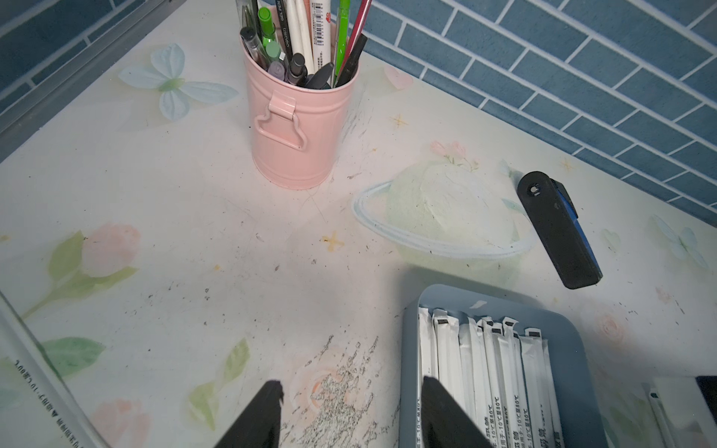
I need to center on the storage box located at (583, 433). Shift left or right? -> right
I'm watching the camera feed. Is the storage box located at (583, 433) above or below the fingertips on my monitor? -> below
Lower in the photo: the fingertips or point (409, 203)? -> the fingertips
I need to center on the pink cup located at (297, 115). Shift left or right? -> left
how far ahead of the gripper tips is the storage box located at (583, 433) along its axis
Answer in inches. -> 2.7
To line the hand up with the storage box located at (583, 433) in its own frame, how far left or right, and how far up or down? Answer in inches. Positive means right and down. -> 8.6, 6.5
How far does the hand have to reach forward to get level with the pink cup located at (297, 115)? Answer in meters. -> 0.153
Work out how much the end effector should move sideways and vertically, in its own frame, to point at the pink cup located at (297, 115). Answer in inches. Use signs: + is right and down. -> -1.6, -3.1
